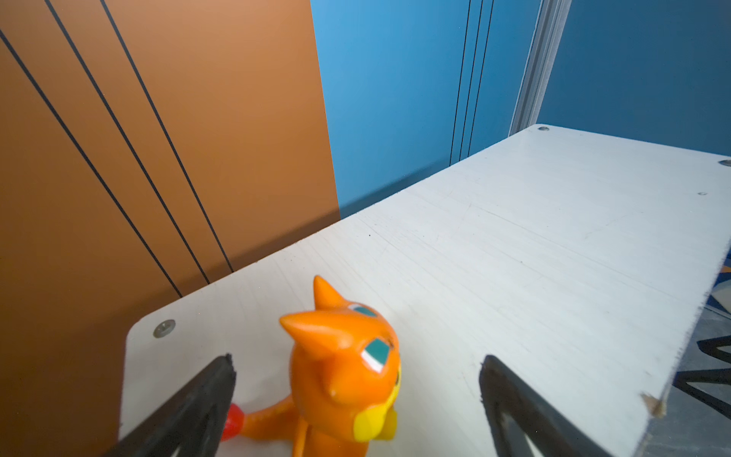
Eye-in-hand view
How far should the hand move laterally to line up with the orange dragon near [343, 368] (mm)?
Answer:
It's 3 mm to the left.
